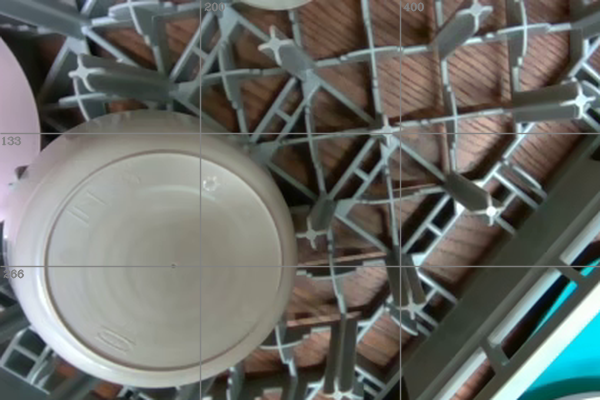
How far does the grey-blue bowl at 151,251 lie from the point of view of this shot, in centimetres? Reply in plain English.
Looks like 17.0 centimetres.
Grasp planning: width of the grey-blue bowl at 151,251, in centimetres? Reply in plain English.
It measures about 10.1 centimetres.
